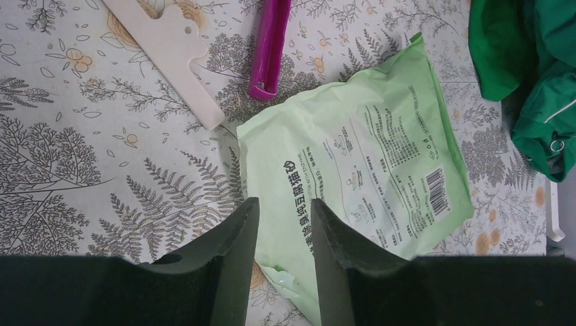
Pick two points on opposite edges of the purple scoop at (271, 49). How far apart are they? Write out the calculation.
Actual size ≈ 2.3 cm
Edge pixels: (256, 47), (281, 51)
Size in pixels = sqrt((281 - 256)^2 + (51 - 47)^2) = 25 px
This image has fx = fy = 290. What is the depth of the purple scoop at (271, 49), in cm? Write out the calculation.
Distance = focal length * actual size / size in pixels = 290 * 2.3 / 25 = 26.7 cm
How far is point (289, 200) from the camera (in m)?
0.277
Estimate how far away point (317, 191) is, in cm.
29.5
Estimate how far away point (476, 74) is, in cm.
46.7
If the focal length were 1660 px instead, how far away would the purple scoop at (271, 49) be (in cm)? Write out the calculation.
Distance = focal length * actual size / size in pixels = 1660 * 2.3 / 25 = 152.7 cm
